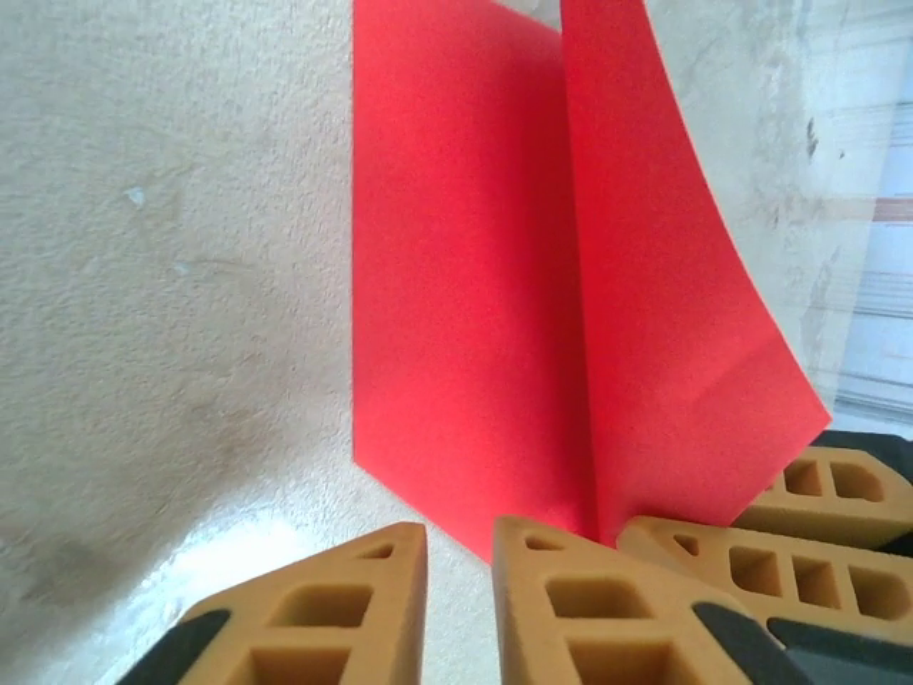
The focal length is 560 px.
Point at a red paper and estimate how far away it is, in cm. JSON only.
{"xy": [474, 306], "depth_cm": 13.2}
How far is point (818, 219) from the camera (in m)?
0.397
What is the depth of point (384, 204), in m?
0.112
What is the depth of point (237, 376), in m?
0.095
